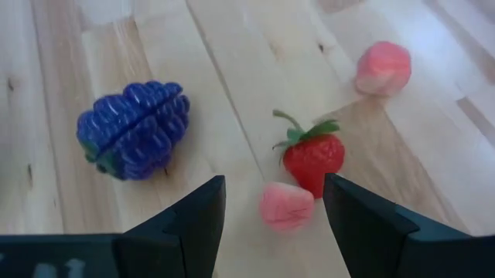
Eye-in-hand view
To face the strawberry at <315, 150> head-on, the hand should translate 0.022 m to the right and 0.008 m up.
The distance separating the small pink fruit at <384, 65> from the fingertips is 0.098 m.
Looking down the gripper's axis, the fingertips are behind the strawberry at <315, 150> by 0.019 m.
